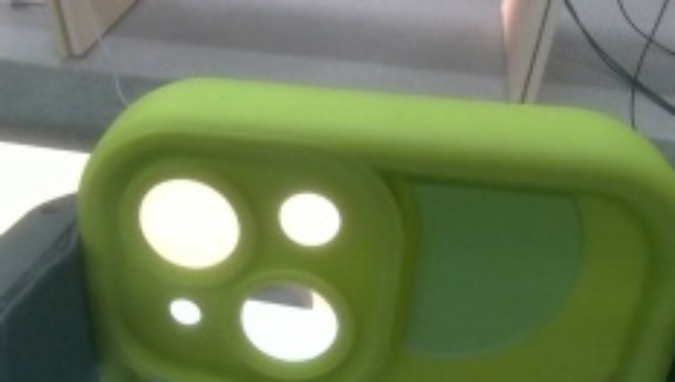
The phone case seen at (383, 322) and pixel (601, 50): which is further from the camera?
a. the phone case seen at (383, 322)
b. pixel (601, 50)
b. pixel (601, 50)
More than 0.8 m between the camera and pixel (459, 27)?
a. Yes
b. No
a. Yes
